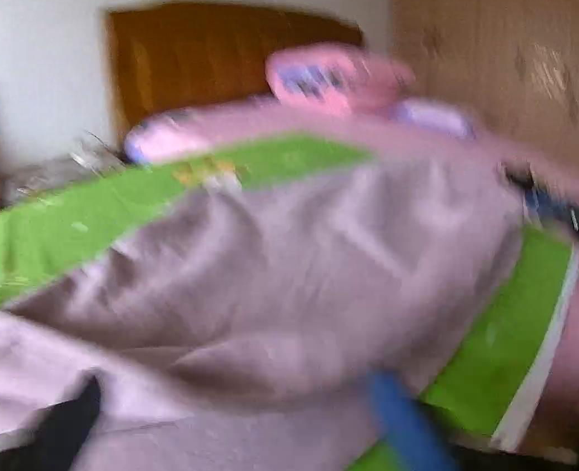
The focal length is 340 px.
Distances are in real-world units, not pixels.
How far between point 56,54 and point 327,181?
55.95 inches

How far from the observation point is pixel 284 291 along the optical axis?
0.834 ft

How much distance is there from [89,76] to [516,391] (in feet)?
5.605

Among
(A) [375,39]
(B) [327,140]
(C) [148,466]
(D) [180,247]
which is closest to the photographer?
(C) [148,466]

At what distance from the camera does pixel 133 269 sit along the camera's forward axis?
0.257 m

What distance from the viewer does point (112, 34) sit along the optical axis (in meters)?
1.173

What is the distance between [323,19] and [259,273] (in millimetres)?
2290

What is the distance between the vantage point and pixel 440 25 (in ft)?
7.675

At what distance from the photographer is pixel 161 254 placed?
27.6 cm

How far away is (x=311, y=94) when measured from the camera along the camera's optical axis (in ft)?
5.229

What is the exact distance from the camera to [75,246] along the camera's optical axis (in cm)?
30.6

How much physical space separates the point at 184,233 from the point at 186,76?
141.3 cm

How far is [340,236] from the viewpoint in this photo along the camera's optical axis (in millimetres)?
331

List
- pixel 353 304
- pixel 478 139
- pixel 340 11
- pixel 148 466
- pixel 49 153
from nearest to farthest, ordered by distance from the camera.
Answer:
pixel 148 466 → pixel 353 304 → pixel 49 153 → pixel 478 139 → pixel 340 11

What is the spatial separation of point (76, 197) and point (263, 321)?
1.184 ft

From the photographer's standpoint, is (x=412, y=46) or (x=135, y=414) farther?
(x=412, y=46)

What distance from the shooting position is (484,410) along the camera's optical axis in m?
0.176

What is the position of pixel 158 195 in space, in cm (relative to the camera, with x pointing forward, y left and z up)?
(42.4, 16.8, 5.5)

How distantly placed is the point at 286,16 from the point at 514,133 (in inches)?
76.58

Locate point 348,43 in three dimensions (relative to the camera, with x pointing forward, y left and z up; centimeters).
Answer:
(218.3, -46.2, 138.2)

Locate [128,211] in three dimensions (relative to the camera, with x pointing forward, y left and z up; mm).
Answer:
(381, 191, 33)

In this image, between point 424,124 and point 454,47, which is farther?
point 454,47
